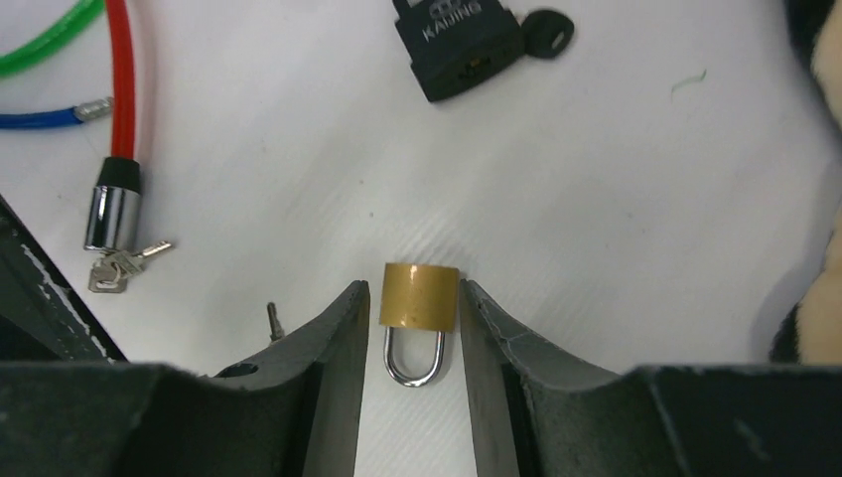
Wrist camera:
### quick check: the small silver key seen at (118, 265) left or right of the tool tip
left

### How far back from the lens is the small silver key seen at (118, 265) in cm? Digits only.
26.1

